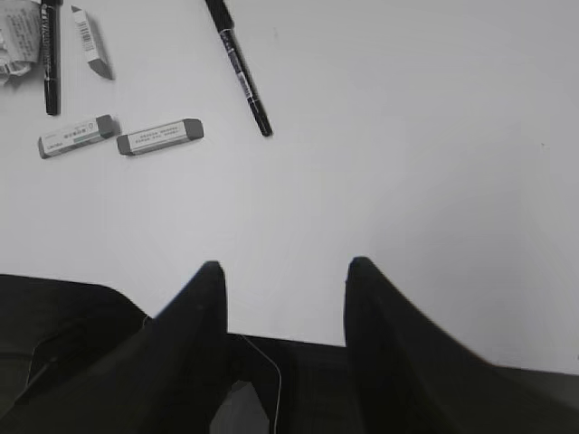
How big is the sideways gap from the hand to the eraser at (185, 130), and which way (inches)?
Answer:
2.8 inches left
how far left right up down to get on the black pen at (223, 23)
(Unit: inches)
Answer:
1.7 inches left and 2.1 inches up
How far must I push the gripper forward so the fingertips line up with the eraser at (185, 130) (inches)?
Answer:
9.1 inches
